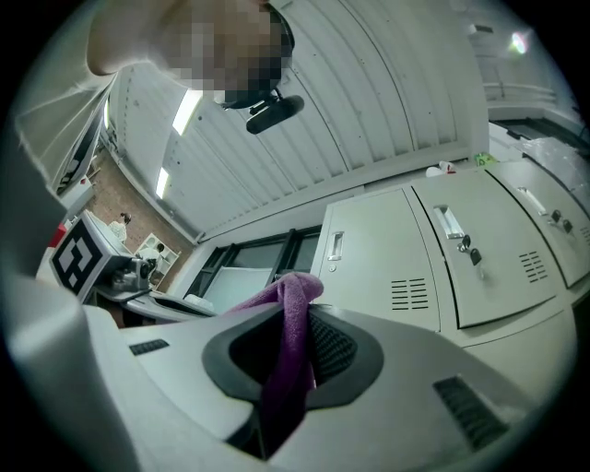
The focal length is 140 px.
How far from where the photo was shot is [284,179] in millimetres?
1725

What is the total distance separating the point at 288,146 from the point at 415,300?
1636 millimetres

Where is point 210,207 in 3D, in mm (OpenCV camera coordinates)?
(-1774, -515, 2604)

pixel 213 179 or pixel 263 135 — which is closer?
pixel 263 135

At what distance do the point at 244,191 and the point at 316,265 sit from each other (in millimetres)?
2014

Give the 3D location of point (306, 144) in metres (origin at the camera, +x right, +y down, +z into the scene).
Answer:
(0.109, -0.933, 1.323)

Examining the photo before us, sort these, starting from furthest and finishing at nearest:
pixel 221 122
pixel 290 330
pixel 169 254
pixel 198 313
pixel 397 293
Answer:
pixel 169 254, pixel 221 122, pixel 397 293, pixel 198 313, pixel 290 330

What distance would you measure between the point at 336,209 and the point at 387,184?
3.251 ft

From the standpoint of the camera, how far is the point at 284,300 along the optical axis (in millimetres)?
96

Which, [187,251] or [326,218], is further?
[187,251]

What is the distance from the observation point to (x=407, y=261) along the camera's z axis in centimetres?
24.5

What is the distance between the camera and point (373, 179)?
1.20 meters

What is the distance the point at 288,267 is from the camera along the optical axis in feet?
5.30

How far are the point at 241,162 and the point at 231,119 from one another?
1.846 ft

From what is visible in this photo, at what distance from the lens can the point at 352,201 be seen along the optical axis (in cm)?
49.2

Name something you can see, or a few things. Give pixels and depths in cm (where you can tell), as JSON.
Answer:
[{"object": "lock", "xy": [467, 245]}, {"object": "handled locker door", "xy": [382, 253], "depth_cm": 29.4}, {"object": "cloth", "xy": [287, 340]}]

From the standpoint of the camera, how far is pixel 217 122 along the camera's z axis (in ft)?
4.22

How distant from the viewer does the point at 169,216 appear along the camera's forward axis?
293.7 cm
